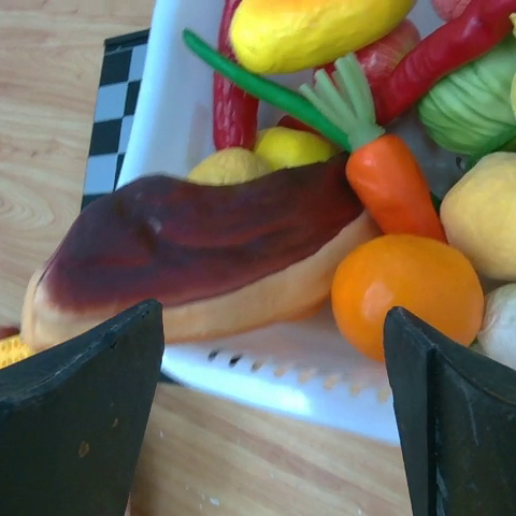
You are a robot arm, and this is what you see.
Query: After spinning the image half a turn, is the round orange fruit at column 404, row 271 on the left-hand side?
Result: yes
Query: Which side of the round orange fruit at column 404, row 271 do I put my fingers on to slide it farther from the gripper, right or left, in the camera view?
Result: left
